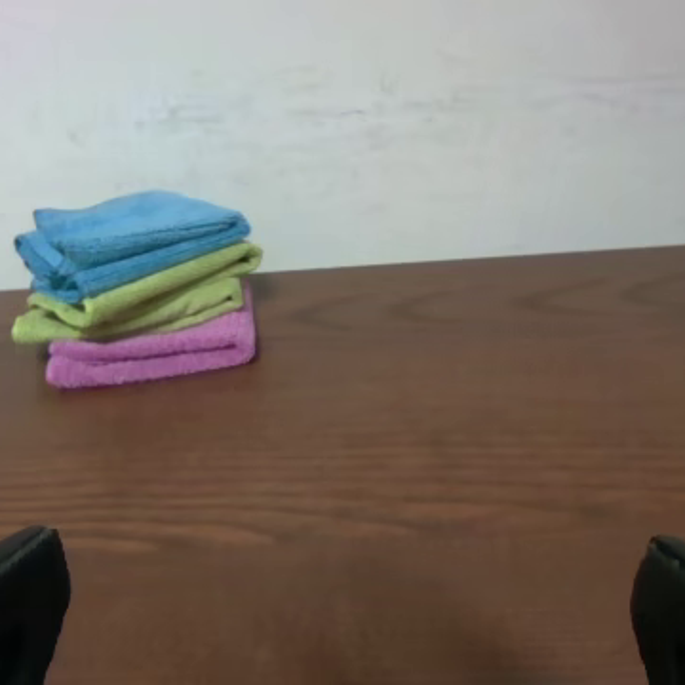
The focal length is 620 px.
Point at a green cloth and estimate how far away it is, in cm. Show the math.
Pixel: (191, 293)
Endpoints: (12, 334), (239, 279)
Size in the image = sqrt((239 - 12)^2 + (334 - 279)^2) = 234 px
Actual size: about 18.0 cm
Distance = focal length * actual size / size in the image = 620 * 18.0 / 234 = 47.7 cm
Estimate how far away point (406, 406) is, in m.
0.418
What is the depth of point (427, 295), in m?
0.565
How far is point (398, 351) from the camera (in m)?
0.482
